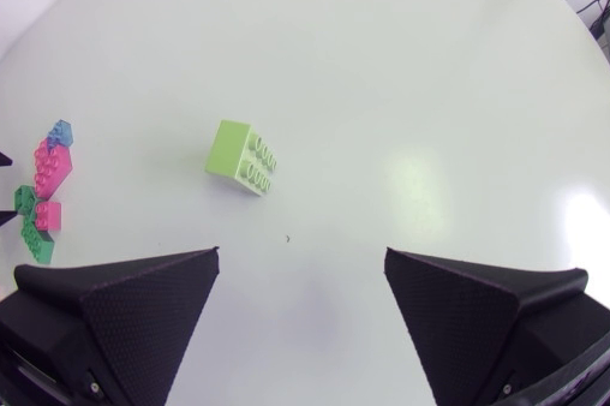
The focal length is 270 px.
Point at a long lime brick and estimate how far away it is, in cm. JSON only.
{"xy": [244, 157], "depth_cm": 14.5}
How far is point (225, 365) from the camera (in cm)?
17.7
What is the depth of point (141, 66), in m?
0.237
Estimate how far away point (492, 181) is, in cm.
18.6
